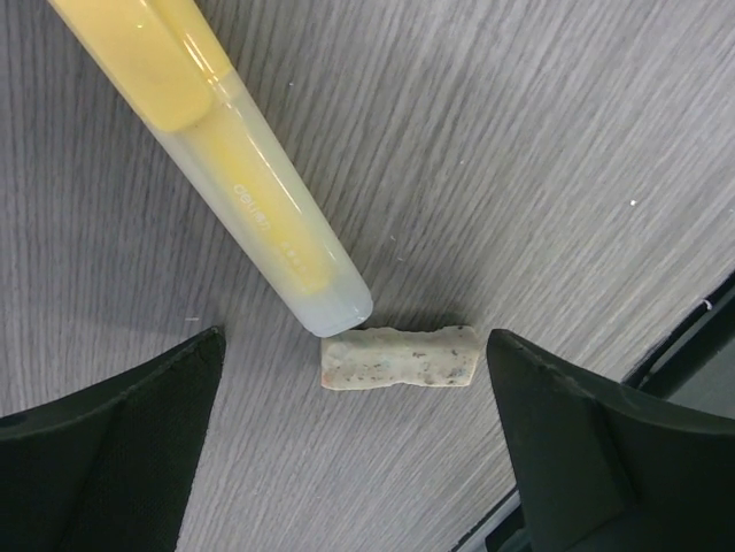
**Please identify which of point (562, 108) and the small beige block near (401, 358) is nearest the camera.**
point (562, 108)

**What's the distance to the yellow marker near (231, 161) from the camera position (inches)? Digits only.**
4

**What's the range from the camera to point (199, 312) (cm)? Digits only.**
14

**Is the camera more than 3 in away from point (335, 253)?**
Yes.

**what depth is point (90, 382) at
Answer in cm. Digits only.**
16

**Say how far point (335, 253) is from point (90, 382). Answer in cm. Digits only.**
10

